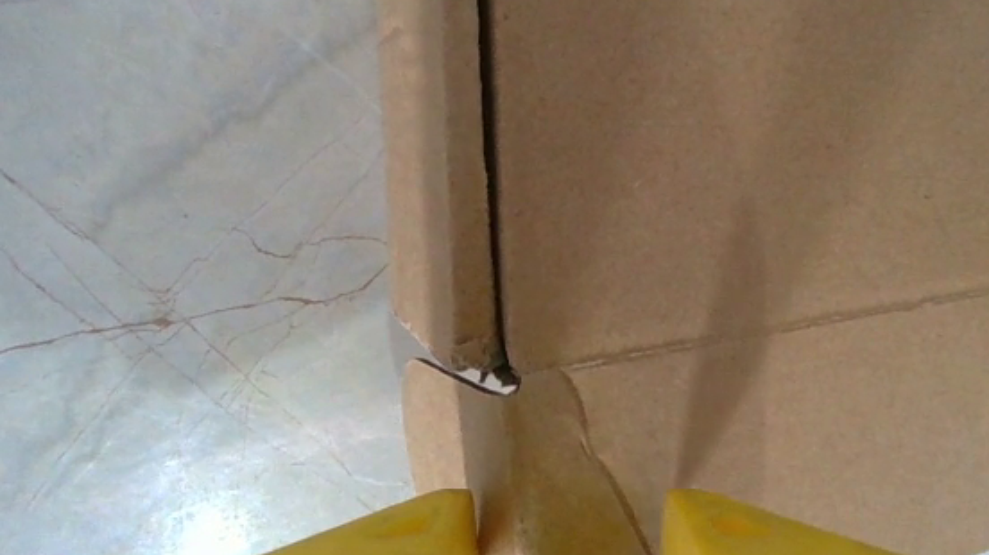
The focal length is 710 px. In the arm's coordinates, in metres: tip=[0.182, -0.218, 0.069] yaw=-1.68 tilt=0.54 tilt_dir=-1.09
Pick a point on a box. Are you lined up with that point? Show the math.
Box: at (807, 99)
Going straight down, the gripper lands at: (569, 527)
Offset right in the image ≈ 0.034 m
Offset up in the image ≈ 0.056 m
Image right, in the arm's axes = (cos(yaw), sin(yaw)) = (cos(-1.68), sin(-1.68)) = (-0.109, -0.994)
Image up, in the arm's axes = (-sin(yaw), cos(yaw)) = (0.994, -0.109)
Move = offset right × image right + offset up × image up = 0.034 × (-0.109, -0.994) + 0.056 × (0.994, -0.109) = (0.052, -0.040) m
Target = tip + move = (0.182, -0.218) + (0.052, -0.040) = (0.234, -0.258) m
Length of the move = √(0.052² + (-0.040)²) = 0.066 m
Lined up (within 0.02 m)? 0.066 ≥ 0.02, so no
